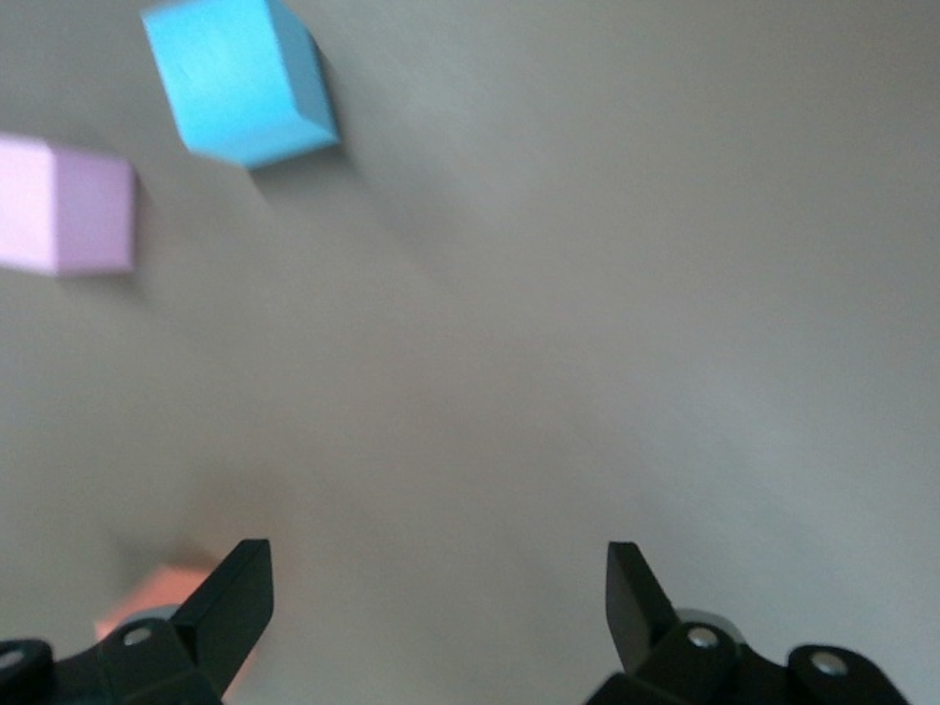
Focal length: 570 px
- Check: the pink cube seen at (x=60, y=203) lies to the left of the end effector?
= yes
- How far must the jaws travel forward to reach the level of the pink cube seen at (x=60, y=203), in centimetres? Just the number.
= 13.7
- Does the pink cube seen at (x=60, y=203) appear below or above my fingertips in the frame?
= above
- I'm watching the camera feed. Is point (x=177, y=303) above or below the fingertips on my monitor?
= above
